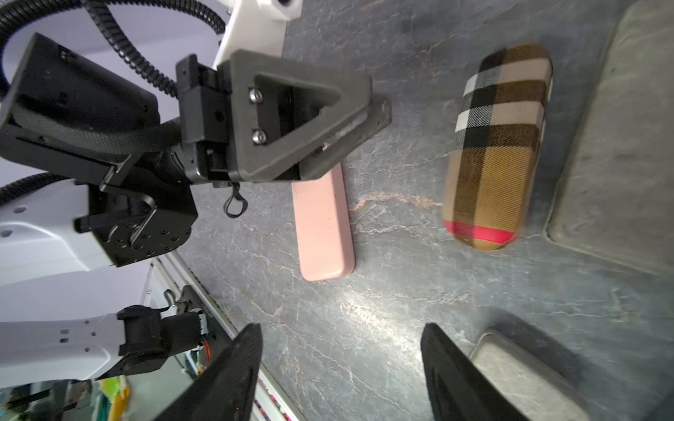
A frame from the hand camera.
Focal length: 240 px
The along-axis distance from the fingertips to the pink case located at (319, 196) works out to 0.206 m.
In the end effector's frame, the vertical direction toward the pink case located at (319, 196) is down.
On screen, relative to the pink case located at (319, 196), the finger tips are lower.
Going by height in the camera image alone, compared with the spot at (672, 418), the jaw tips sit higher.
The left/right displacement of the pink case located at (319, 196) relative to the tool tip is 0.026 m to the left.
